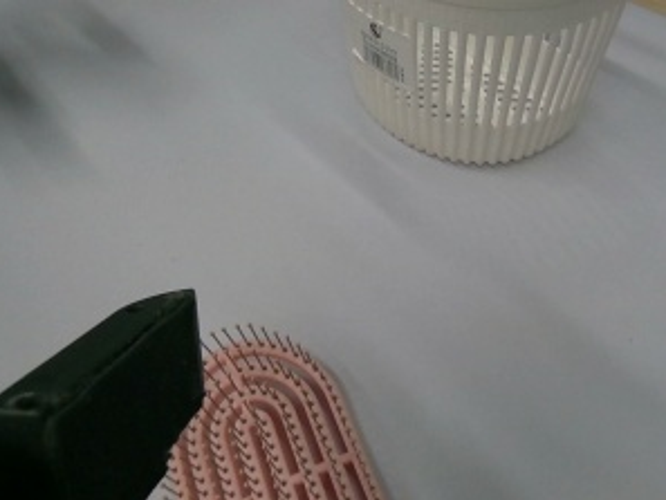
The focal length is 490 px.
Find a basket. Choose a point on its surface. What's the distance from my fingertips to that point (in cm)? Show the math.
Where the fingertips would meet: pixel (427, 297), depth ≈ 11.2 cm
Basket: pixel (487, 72), depth ≈ 22.7 cm
Ahead = object depth - fingertip depth = 22.7 - 11.2 = 11.5 cm
Right of the fingertips ≈ 3.7 cm
Down from the fingertips ≈ -9.8 cm
Distance = sqrt(ahead^2 + right^2 + down^2) = sqrt(11.5^2 + 3.7^2 + (-9.8)^2) = 15.6 cm
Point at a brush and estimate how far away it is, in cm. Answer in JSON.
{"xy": [281, 447], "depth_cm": 18.5}
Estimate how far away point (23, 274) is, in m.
0.253
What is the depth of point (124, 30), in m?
0.378
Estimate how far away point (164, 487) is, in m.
0.189
